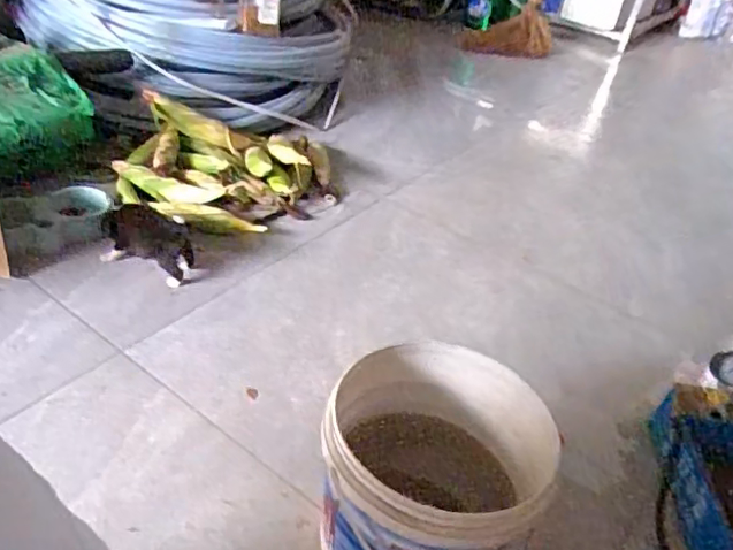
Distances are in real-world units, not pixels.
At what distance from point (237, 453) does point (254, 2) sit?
3.827 ft

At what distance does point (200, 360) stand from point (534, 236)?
0.857m

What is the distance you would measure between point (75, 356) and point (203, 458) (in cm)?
30.9

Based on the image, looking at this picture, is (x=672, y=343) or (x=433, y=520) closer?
(x=433, y=520)

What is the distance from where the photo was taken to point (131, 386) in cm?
107.7

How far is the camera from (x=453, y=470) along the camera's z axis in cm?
91.2

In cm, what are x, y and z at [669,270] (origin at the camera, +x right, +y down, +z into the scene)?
(66.6, -0.4, 162.1)

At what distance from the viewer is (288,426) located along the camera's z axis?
41.18 inches

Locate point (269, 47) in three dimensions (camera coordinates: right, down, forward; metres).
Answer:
(-0.246, -0.563, 1.704)

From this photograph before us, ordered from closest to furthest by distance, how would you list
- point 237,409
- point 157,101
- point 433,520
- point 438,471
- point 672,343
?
point 433,520 → point 438,471 → point 237,409 → point 672,343 → point 157,101

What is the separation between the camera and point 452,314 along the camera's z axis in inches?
51.59

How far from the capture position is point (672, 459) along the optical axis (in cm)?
103.8

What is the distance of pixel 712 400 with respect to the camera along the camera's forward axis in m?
1.095

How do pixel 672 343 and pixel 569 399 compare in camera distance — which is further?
pixel 672 343

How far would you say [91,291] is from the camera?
122.2 cm

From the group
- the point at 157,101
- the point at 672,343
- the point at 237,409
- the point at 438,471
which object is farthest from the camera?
the point at 157,101

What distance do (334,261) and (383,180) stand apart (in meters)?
0.406

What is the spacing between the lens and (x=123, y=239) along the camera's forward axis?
1.311 meters

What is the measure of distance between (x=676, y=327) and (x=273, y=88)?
1.097 metres

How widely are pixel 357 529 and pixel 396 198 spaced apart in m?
0.999

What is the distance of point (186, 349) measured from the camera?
3.798ft

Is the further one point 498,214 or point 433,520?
point 498,214

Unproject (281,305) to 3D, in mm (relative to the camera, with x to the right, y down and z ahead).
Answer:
(-162, 58, 1261)
